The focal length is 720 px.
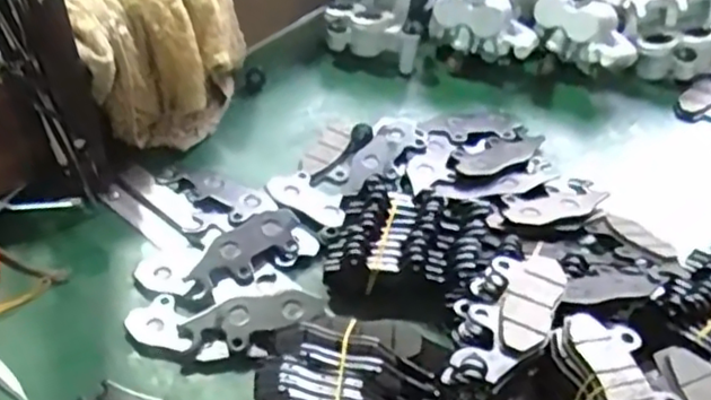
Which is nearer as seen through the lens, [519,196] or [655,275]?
[655,275]

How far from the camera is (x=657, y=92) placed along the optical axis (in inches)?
26.95

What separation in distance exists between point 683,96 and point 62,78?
52.4 centimetres

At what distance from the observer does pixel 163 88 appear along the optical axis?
57.1 centimetres

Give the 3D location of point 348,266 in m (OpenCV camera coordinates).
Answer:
(-0.005, 0.044, 0.480)

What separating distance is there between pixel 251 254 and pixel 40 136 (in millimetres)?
187

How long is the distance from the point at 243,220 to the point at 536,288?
0.22m

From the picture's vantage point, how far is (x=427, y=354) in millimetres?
426

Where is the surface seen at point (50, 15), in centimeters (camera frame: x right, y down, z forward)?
(-19.6, -11.9, 44.8)

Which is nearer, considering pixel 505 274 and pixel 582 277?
pixel 505 274

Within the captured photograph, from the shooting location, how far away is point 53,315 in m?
0.48

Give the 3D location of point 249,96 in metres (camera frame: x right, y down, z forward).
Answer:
(-0.097, -0.094, 0.656)

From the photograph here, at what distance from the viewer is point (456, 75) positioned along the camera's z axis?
0.70 metres

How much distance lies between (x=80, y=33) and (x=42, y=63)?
36 millimetres

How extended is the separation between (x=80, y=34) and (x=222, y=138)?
6.02 inches

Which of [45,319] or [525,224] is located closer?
[45,319]

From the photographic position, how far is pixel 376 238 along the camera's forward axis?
1.620 ft

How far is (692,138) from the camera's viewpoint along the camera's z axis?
642 millimetres

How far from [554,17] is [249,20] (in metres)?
0.28

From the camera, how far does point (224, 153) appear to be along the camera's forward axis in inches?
23.20

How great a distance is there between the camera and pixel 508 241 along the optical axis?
0.50 meters

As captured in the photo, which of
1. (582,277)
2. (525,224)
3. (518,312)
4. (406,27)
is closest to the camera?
(518,312)

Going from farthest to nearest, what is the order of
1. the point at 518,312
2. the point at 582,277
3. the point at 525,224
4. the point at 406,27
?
the point at 406,27 > the point at 525,224 > the point at 582,277 > the point at 518,312
